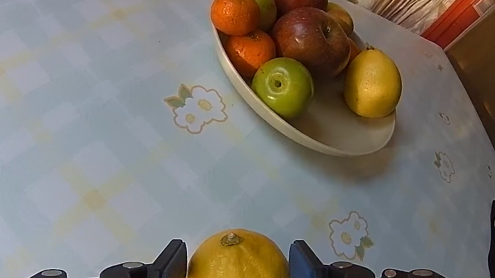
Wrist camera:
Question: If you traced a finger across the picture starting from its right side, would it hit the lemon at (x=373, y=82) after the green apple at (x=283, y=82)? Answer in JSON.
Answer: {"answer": "no"}

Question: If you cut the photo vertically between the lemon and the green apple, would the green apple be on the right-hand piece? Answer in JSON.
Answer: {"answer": "no"}

